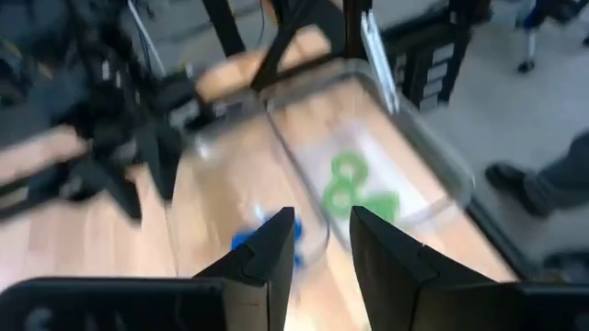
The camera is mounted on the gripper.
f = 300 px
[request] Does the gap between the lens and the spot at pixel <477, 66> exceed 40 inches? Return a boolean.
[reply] True
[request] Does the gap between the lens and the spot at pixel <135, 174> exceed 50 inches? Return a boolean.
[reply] False
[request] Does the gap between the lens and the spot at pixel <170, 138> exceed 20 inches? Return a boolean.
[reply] False
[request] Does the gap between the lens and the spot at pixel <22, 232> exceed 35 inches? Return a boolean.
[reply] False
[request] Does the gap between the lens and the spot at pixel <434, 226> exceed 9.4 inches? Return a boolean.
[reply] True
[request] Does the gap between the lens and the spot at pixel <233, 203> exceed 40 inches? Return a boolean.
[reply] False
